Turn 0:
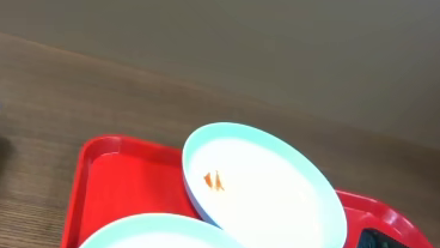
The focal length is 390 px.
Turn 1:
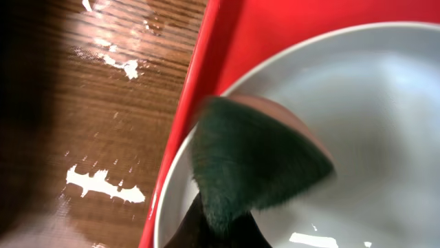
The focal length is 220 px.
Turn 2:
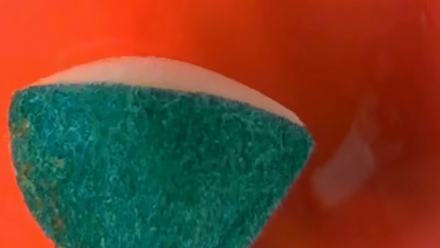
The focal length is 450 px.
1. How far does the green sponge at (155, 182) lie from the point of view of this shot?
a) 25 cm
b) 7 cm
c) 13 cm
b
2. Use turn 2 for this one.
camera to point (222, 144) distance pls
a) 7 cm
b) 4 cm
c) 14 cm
a
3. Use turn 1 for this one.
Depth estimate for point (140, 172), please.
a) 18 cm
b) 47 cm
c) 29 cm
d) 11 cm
d
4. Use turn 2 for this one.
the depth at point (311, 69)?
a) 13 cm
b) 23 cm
a
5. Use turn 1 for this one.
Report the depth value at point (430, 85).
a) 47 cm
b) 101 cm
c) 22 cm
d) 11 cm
d
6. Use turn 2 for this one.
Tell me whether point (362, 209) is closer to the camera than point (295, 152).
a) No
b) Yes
a
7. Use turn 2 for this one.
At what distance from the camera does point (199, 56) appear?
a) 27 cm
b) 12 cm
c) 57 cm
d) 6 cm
b
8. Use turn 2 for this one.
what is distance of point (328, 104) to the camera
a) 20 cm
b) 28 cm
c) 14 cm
c
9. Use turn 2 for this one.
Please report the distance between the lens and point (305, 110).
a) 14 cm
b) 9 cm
a
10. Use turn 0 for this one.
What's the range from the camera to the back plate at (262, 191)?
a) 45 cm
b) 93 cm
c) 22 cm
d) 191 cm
a
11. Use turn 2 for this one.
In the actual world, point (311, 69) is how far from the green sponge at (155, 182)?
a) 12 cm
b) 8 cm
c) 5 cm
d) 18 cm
b
